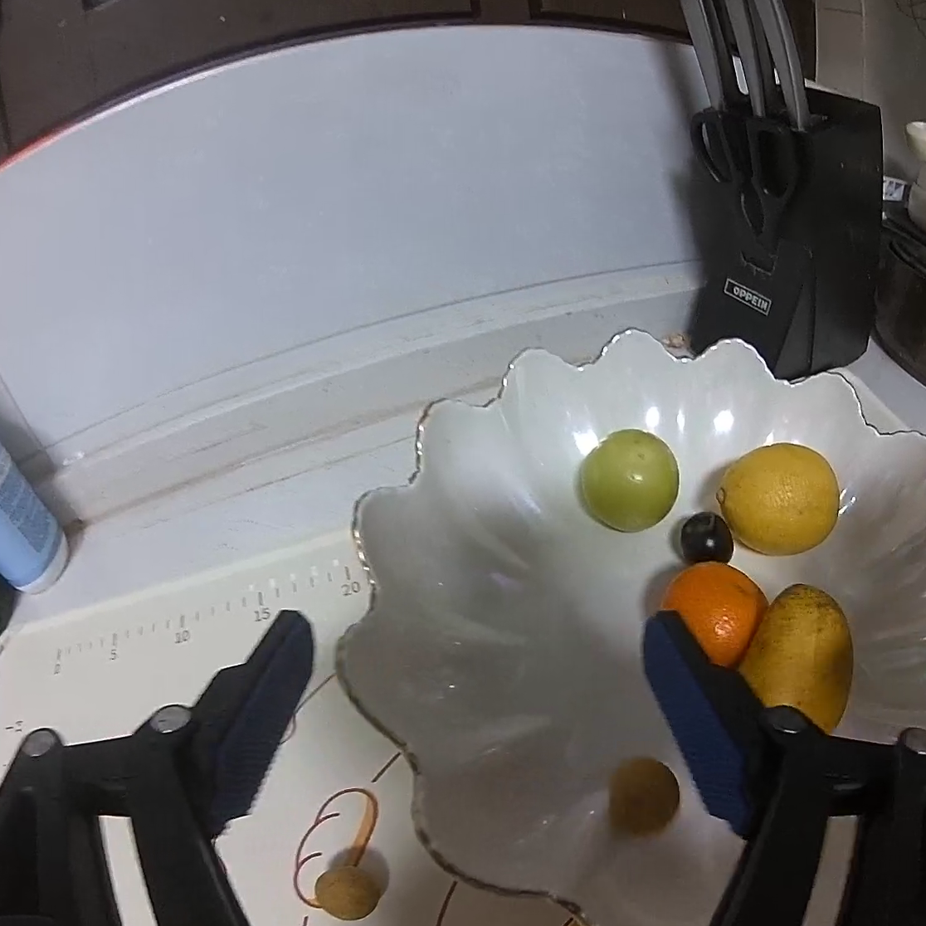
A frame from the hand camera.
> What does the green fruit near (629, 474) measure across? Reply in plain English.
A grasp on the green fruit near (629, 474) requires a jaw opening of about 1.9 in.
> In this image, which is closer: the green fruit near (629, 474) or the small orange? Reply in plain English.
Weighing the green fruit near (629, 474) against the small orange for camera distance, the nearer is the small orange.
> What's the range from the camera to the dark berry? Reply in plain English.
The picture puts the dark berry at a depth of 8.3 in.
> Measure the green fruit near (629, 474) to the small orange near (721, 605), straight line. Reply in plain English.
A straight line from the green fruit near (629, 474) to the small orange near (721, 605) would be 3.0 in long.
